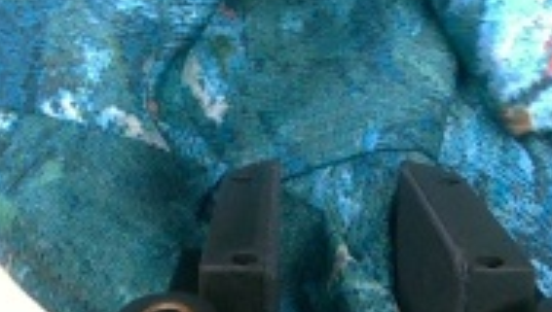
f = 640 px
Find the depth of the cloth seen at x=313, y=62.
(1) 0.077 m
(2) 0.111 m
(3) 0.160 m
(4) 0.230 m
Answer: (2) 0.111 m
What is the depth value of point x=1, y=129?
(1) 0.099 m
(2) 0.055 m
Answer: (1) 0.099 m
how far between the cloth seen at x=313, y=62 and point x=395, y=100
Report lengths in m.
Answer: 0.016 m.
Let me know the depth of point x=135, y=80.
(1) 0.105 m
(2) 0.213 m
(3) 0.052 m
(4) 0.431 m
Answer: (1) 0.105 m
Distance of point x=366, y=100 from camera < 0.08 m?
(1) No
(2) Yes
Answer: (1) No
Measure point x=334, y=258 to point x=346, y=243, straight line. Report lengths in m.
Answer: 0.003 m.
